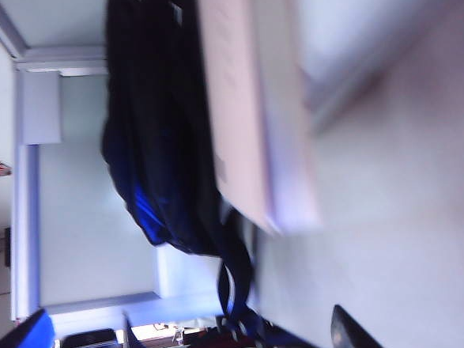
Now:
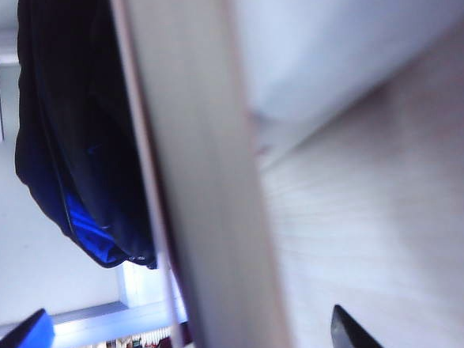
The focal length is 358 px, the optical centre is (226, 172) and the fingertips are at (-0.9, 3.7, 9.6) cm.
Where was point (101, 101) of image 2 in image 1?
[175, 96]
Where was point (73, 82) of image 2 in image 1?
[157, 80]
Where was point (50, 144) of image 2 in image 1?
[131, 129]
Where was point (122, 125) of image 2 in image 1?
[188, 116]
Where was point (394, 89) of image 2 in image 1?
[390, 77]
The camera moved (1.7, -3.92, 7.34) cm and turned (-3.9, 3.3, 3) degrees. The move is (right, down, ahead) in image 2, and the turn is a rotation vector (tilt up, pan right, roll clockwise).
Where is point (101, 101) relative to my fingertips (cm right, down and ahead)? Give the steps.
Same point in image 1: (175, 96)
Lens distortion: small
Without the rotation = (175, 96) rotated by (3.9, -3.3, -3) degrees = (148, 73)
Parallax in x = 148 - 101 = 47 px
Pixels from centre = 148 - 226 = -78 px
Depth = (focal length * move right - pixels from centre * move ahead) / parallax = (358 * 1.7 - (-78) * 7.34) / 47 = (608.6 - (-572.52)) / 47 = 1181.12 / 47 = 25.1 cm
Right of the camera = (x - centre x) * depth / focal length = (101 - 226) * 25.1 / 358 = -8.8 cm
Down from the camera = (y - centre y) * depth / focal length = (101 - 172) * 25.1 / 358 = -5.0 cm
Offset = (right, down, depth) - fingertips = (-8.8, -5.0, 25.1) - (-0.9, 3.7, 9.6) = (-7.9, -8.7, 15.5) cm
Between the fingers? no
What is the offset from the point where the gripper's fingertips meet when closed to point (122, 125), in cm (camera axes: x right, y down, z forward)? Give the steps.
Same point in image 1: (188, 116)
Lens distortion: small
Without the rotation = (188, 116) rotated by (3.9, -3.3, -3) degrees = (163, 93)
Parallax in x = 163 - 122 = 41 px
Pixels from centre = 163 - 226 = -63 px
Depth = (focal length * move right - pixels from centre * move ahead) / parallax = (358 * 1.7 - (-63) * 7.34) / 41 = (608.6 - (-462.42)) / 41 = 1071.02 / 41 = 26.1 cm
Right of the camera = (x - centre x) * depth / focal length = (122 - 226) * 26.1 / 358 = -7.6 cm
Down from the camera = (y - centre y) * depth / focal length = (125 - 172) * 26.1 / 358 = -3.4 cm
Offset = (right, down, depth) - fingertips = (-7.6, -3.4, 26.1) - (-0.9, 3.7, 9.6) = (-6.7, -7.1, 16.5) cm
Between the fingers? no
